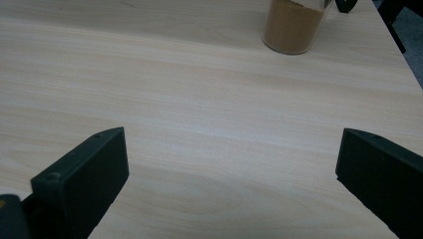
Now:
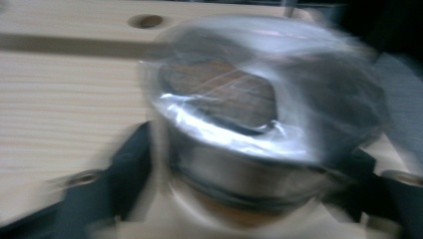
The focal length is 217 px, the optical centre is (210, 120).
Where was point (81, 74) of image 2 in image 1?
out of view
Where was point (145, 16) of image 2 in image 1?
out of view
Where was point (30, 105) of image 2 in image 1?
out of view
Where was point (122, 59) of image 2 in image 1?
out of view
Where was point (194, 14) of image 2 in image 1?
out of view
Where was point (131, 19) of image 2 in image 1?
out of view
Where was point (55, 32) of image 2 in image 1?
out of view
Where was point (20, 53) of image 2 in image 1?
out of view
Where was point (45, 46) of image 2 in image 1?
out of view
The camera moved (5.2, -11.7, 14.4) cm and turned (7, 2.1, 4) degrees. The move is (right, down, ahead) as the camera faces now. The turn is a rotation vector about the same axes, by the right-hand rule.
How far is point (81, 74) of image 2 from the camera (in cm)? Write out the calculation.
Same point in image 1: out of view, so can't triangulate
Estimated depth ≈ 21.2 cm
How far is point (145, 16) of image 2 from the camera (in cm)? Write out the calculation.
Same point in image 1: out of view, so can't triangulate
Estimated depth ≈ 30.6 cm
